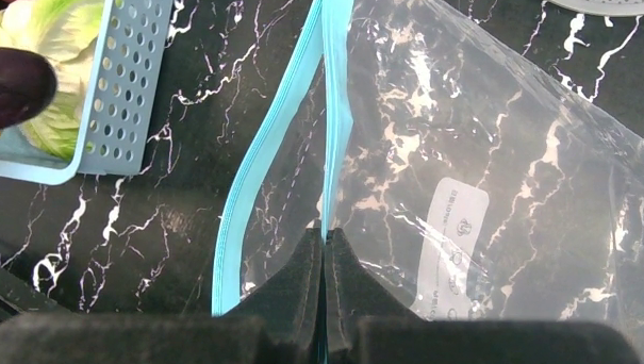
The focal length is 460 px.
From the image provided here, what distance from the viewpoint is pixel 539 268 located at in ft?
1.04

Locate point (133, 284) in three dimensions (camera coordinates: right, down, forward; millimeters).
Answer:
(-154, 84, 380)

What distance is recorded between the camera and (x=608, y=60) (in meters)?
0.31

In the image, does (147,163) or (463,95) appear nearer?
(463,95)

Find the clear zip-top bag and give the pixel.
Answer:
(516, 183)

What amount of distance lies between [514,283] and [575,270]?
41mm

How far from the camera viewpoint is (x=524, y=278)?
320 millimetres

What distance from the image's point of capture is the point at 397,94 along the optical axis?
1.123 ft

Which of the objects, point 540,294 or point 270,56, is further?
point 270,56

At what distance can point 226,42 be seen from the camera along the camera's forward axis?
0.38m

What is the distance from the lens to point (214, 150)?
1.225 ft

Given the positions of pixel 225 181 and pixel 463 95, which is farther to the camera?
pixel 225 181

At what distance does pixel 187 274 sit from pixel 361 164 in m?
0.16

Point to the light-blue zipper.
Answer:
(337, 78)

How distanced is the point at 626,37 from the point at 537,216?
5.40 inches

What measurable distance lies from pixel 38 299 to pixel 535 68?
0.44 metres

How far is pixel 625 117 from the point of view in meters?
0.31

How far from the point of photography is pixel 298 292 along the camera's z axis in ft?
0.30

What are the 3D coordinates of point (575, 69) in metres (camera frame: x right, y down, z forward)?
(0.177, -0.078, 0.316)
